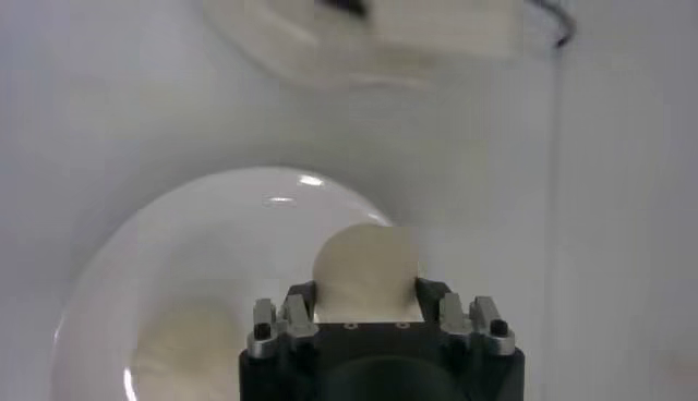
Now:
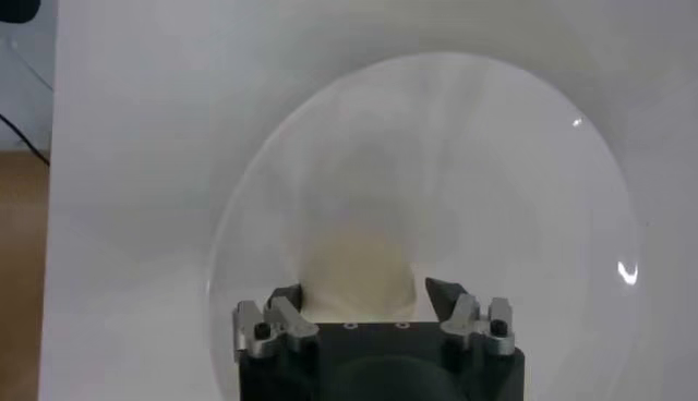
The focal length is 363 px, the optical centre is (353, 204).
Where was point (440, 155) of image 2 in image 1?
[266, 234]
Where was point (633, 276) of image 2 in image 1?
hidden
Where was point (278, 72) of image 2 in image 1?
[128, 178]
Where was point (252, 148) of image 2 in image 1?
[105, 239]
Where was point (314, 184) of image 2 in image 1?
[156, 266]
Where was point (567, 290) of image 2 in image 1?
hidden
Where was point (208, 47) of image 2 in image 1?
[66, 163]
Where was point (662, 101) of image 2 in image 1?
[458, 179]
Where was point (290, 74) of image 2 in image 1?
[138, 179]
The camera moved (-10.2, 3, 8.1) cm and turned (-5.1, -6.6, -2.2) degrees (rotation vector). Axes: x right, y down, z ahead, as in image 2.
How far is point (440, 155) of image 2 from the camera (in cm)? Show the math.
Match in image 1: (266, 234)
Lens distortion: small
Corrected for the turn = (266, 234) rotated by (5.1, 6.6, 2.2) degrees = (309, 199)
Disparity in x = 309 - 440 = -131 px
Pixels from centre = 309 - 353 = -44 px
Depth = (focal length * move right - pixels from centre * move ahead) / disparity = (363 * (-10.2) - (-44) * 8.1) / (-131) = (-3702.6 - (-356.4)) / (-131) = -3346.2 / (-131) = 25.5 cm
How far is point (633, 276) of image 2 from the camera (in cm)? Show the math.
Match in image 1: hidden, so can't triangulate
Depth: about 30.3 cm
